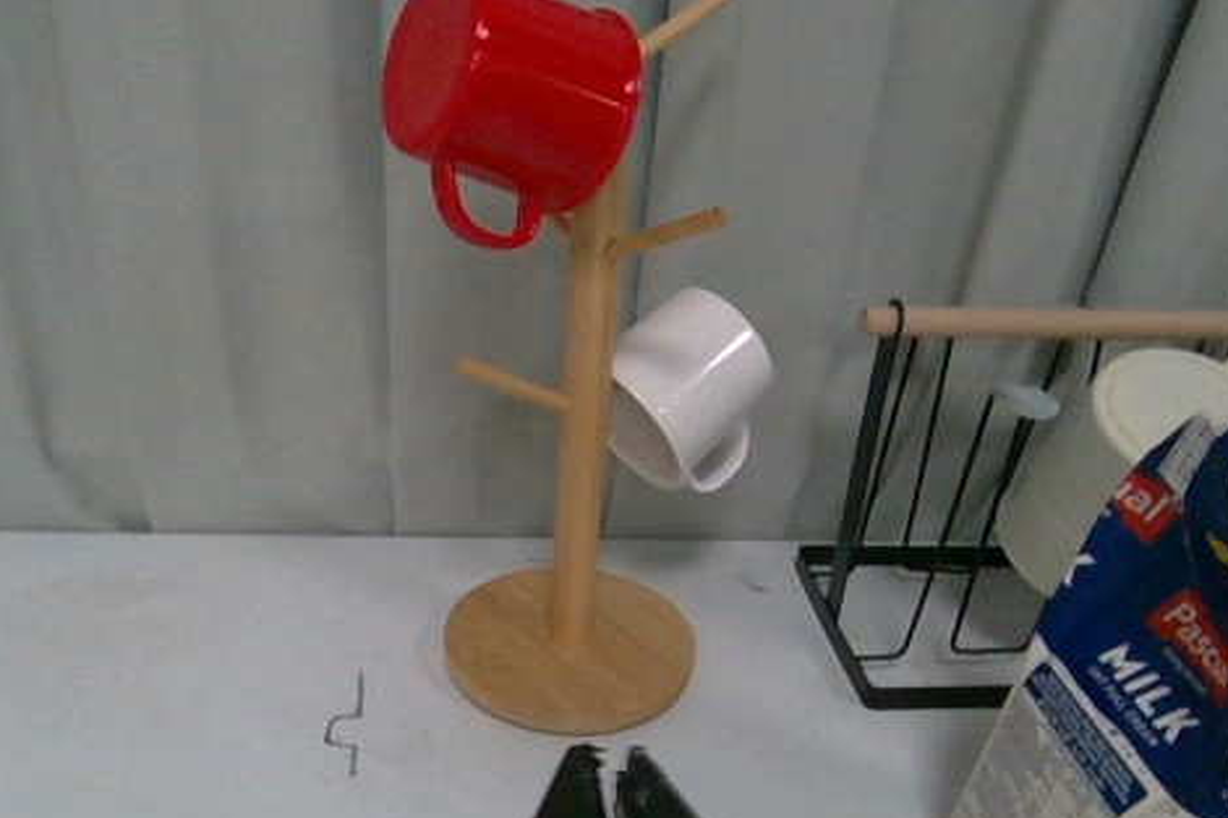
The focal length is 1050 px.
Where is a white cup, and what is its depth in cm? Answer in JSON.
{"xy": [691, 364], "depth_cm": 45.7}
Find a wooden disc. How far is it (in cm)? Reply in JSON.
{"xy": [610, 683], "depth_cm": 49.5}
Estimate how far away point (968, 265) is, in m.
0.51
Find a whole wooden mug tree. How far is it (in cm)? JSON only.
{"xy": [563, 649], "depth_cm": 51.5}
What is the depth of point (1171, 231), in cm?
49.6
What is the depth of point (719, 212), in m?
0.36
